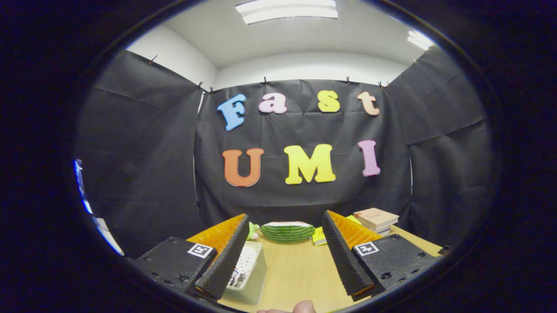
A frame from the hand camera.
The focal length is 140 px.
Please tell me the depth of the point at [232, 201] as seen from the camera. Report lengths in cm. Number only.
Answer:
94.7
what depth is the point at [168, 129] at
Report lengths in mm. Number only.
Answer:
762
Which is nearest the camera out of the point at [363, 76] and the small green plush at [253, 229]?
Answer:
small green plush at [253, 229]
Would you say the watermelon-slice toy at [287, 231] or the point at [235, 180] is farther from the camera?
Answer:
point at [235, 180]
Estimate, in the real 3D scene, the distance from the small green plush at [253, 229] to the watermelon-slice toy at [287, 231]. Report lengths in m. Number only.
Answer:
0.208
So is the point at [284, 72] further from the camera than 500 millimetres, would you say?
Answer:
yes
